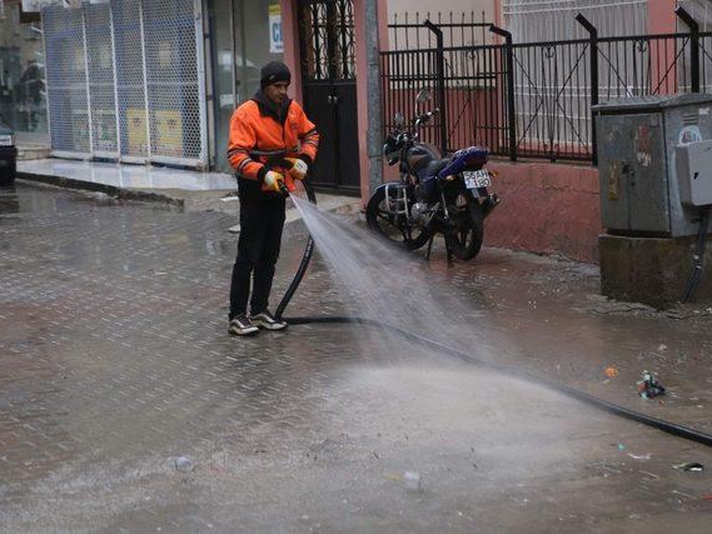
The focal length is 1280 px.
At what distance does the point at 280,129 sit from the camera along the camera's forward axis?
27.4ft

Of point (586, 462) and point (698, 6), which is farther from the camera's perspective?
point (698, 6)

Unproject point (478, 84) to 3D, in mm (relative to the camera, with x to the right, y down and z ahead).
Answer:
(1174, -1749, 12225)

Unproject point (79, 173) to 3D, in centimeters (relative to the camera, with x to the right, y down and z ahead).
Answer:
(-447, -152, 2066)

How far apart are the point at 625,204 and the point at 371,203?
372 centimetres

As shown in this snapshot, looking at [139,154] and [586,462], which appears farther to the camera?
[139,154]

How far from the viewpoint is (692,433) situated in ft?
19.1

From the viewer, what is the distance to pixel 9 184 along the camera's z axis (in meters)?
20.7

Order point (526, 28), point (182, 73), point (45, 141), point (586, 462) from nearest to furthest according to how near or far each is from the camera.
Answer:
point (586, 462) → point (526, 28) → point (182, 73) → point (45, 141)

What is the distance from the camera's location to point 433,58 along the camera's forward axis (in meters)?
12.6

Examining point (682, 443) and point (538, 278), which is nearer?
point (682, 443)

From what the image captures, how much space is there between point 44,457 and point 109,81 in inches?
658

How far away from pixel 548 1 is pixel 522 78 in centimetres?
95

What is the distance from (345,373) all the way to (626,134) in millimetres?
2845

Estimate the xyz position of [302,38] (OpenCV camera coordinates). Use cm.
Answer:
(-65, -279, 1554)

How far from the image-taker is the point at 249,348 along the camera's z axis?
811 cm

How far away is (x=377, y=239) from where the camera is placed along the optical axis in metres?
12.2

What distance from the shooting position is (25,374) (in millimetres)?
7620

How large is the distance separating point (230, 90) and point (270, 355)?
11314mm

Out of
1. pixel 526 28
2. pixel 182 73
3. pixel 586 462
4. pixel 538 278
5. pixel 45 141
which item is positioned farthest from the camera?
pixel 45 141

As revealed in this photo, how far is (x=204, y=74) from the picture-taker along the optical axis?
18.9 meters

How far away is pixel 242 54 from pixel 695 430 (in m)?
13.4

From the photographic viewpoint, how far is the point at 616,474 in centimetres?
544
